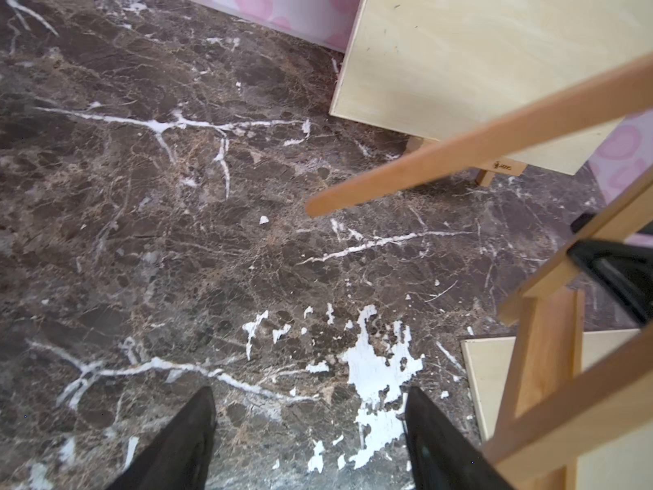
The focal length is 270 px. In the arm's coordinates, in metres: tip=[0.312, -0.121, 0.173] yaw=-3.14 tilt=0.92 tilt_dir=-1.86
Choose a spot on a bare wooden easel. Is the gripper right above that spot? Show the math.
Bare wooden easel: pixel (564, 412)
Where the gripper would land: (242, 379)
Offset right in the image ≈ 0.110 m
Offset up in the image ≈ -0.007 m
Image right, in the arm's axes = (cos(yaw), sin(yaw)) = (cos(-3.14), sin(-3.14)) = (-1.000, -0.002)
Image up, in the arm's axes = (-sin(yaw), cos(yaw)) = (0.002, -1.000)
Move = offset right · image right + offset up · image up = 0.110 · (-1.000, -0.002) + (-0.007) · (0.002, -1.000) = (-0.110, 0.007) m
New position = tip + move = (0.312, -0.121) + (-0.110, 0.007) = (0.202, -0.114) m
Length of the move = √((-0.110)² + 0.007²) = 0.110 m
Lined up (within 0.02 m)? 0.110 ≥ 0.02, so no
